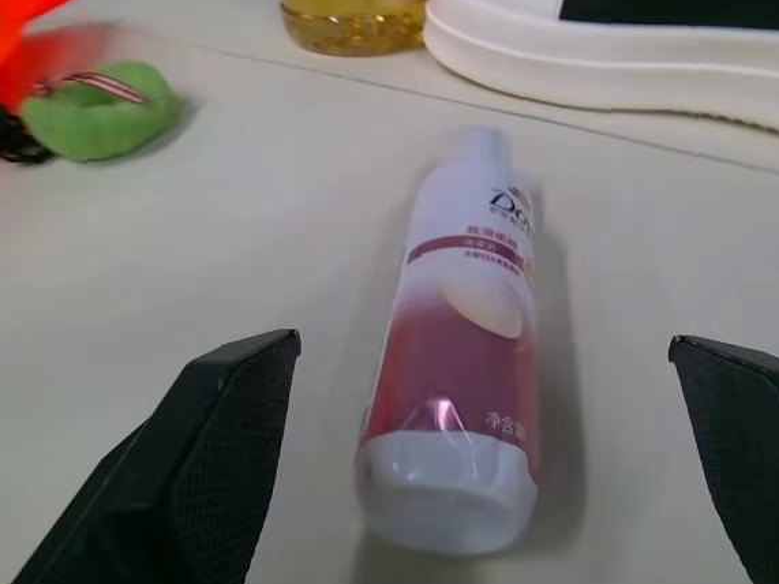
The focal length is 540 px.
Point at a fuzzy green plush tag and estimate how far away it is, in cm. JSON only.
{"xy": [86, 123], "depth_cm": 22.2}
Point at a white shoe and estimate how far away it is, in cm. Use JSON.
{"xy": [716, 40], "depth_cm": 23.1}
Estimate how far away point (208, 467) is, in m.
0.07
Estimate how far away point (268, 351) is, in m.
0.09
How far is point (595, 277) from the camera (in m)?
0.18
